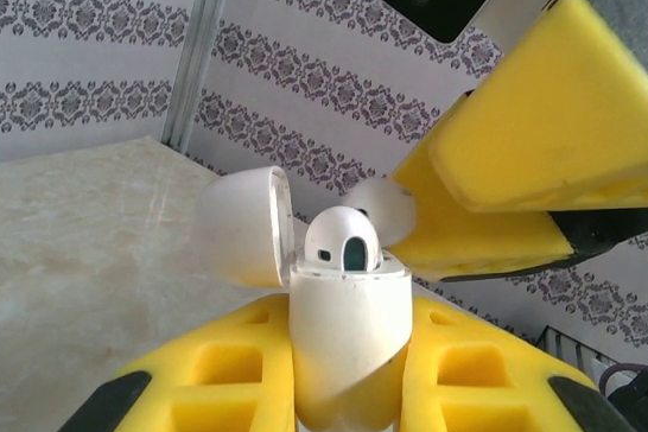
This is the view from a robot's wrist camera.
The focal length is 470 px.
the white earbud at (341, 239) how wide Answer: 12 mm
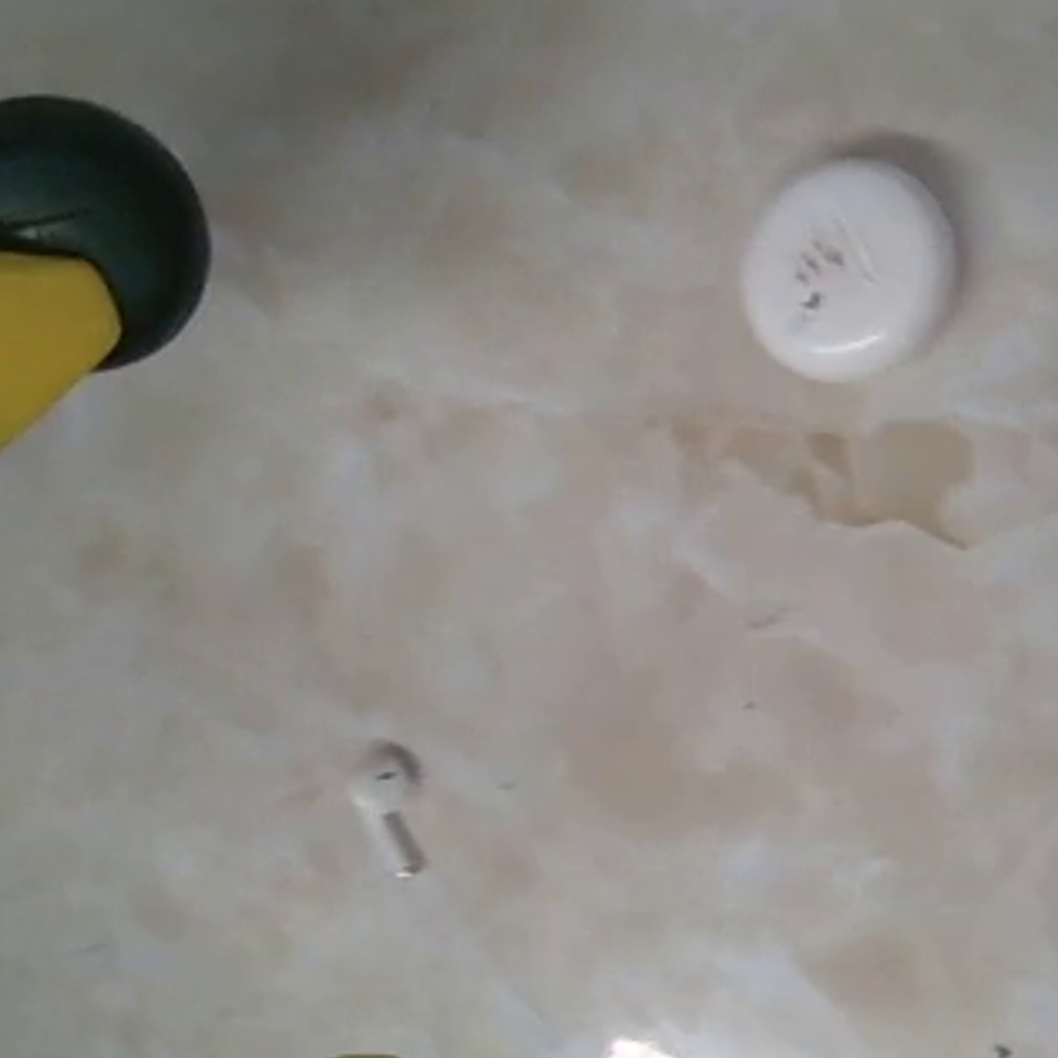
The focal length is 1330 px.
the small white round disc at (848, 273) how wide Answer: 48 mm
